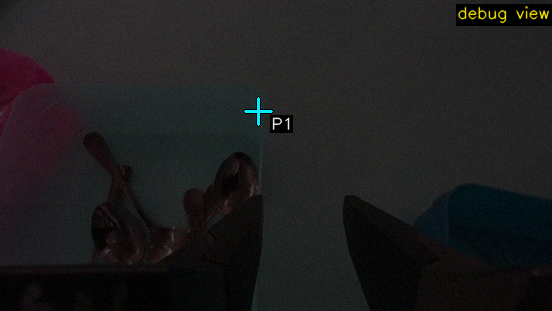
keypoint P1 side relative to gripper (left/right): left
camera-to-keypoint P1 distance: 0.237m
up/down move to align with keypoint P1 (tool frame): up by 0.011m
